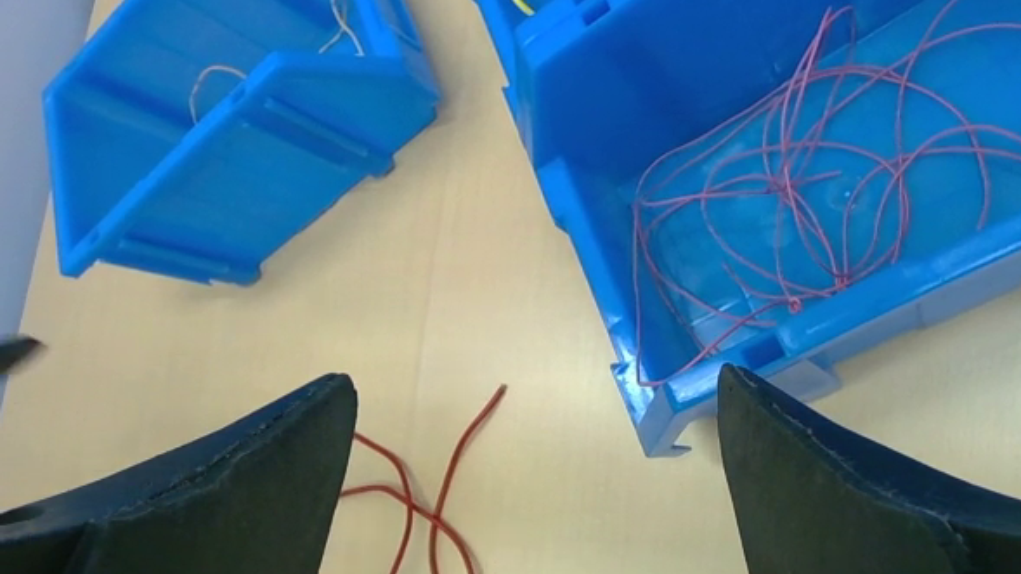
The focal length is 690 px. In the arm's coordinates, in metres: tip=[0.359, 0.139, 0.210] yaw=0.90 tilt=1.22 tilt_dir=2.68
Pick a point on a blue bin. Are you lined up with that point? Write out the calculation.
Blue bin: pixel (163, 191)
Where the gripper would land, going straight down: (668, 419)
Error right in the picture ≈ -0.286 m
Error up in the picture ≈ 0.145 m
Picture right, in the arm's axes = (cos(yaw), sin(yaw)) = (cos(0.90), sin(0.90)) = (0.622, 0.783)
Picture up, in the arm's axes = (-sin(yaw), cos(yaw)) = (-0.783, 0.622)
Move = error right · picture right + error up · picture up = -0.286 · (0.622, 0.783) + 0.145 · (-0.783, 0.622) = (-0.291, -0.134) m
New position = tip + move = (0.359, 0.139) + (-0.291, -0.134) = (0.068, 0.005) m
Distance to move = √((-0.291)² + (-0.134)²) = 0.320 m
Lined up (within 0.02 m)? 0.320 ≥ 0.02, so no
